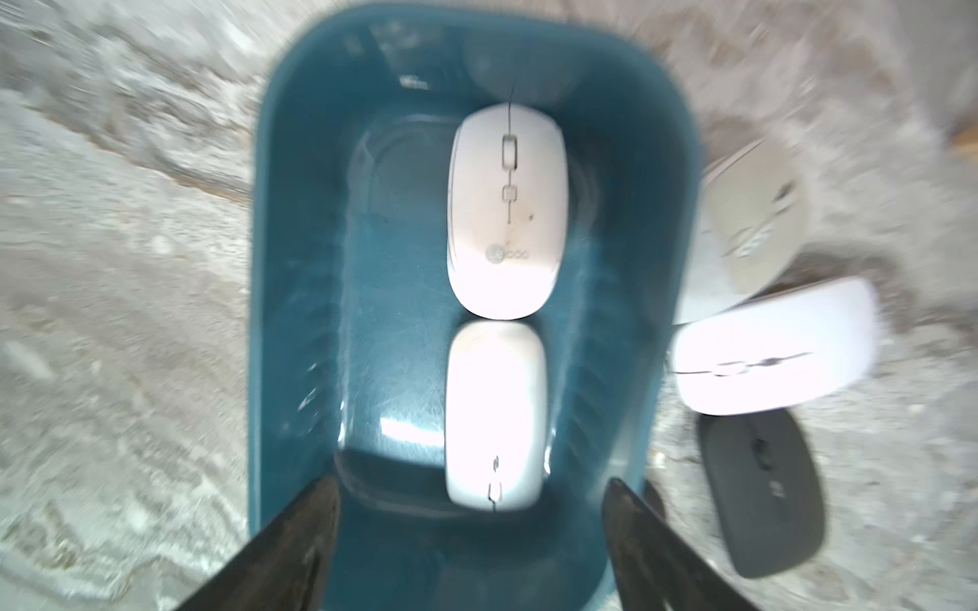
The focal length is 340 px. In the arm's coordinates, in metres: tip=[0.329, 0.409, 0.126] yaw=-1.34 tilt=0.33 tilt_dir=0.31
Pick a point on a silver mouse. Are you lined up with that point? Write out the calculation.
Silver mouse: pixel (494, 412)
Going straight down, the gripper lands at: (477, 379)
Gap right in the picture: about 0.009 m
Gap up in the picture: about -0.017 m
Picture right, in the arm's axes = (cos(yaw), sin(yaw)) = (cos(-1.34), sin(-1.34)) = (0.229, -0.973)
Picture up, in the arm's axes = (-sin(yaw), cos(yaw)) = (0.973, 0.229)
Move = gap right * picture right + gap up * picture up = 0.009 * (0.229, -0.973) + (-0.017) * (0.973, 0.229) = (-0.014, -0.013) m
Target = tip + move = (0.329, 0.409) + (-0.014, -0.013) = (0.315, 0.396) m
Distance to move = sqrt((-0.014)^2 + (-0.013)^2) = 0.019 m
Lined up (within 0.02 m)? 0.019 < 0.02, so yes
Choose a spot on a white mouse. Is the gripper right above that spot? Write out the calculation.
White mouse: pixel (509, 212)
Going straight down, the gripper lands at: (477, 379)
Gap right in the picture: about 0.014 m
Gap up in the picture: about 0.081 m
Picture right, in the arm's axes = (cos(yaw), sin(yaw)) = (cos(-1.34), sin(-1.34)) = (0.229, -0.973)
Picture up, in the arm's axes = (-sin(yaw), cos(yaw)) = (0.973, 0.229)
Move = gap right * picture right + gap up * picture up = 0.014 * (0.229, -0.973) + 0.081 * (0.973, 0.229) = (0.082, 0.005) m
Target = tip + move = (0.329, 0.409) + (0.082, 0.005) = (0.411, 0.414) m
Distance to move = sqrt(0.082^2 + 0.005^2) = 0.082 m
Lined up (within 0.02 m)? 0.082 >= 0.02, so no
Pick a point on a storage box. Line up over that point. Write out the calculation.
Storage box: pixel (285, 264)
Going straight down, the gripper lands at: (477, 379)
Gap right in the picture: about -0.083 m
Gap up in the picture: about 0.058 m
Picture right, in the arm's axes = (cos(yaw), sin(yaw)) = (cos(-1.34), sin(-1.34)) = (0.229, -0.973)
Picture up, in the arm's axes = (-sin(yaw), cos(yaw)) = (0.973, 0.229)
Move = gap right * picture right + gap up * picture up = -0.083 * (0.229, -0.973) + 0.058 * (0.973, 0.229) = (0.037, 0.094) m
Target = tip + move = (0.329, 0.409) + (0.037, 0.094) = (0.366, 0.503) m
Distance to move = sqrt(0.037^2 + 0.094^2) = 0.101 m
Lined up to begin with (within 0.02 m)? 0.101 >= 0.02, so no
